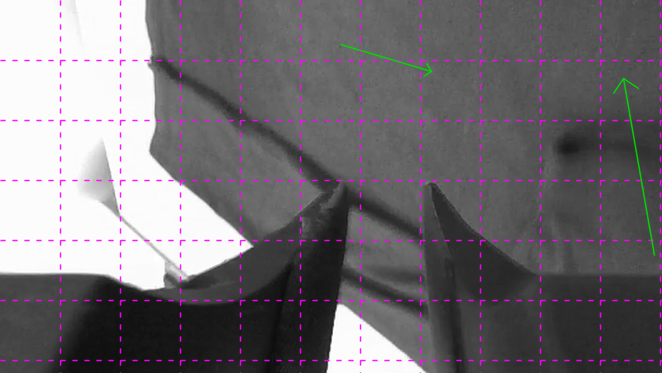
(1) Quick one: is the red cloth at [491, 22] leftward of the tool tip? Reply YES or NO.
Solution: NO
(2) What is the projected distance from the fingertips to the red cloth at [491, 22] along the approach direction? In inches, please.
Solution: About 4.3 in.
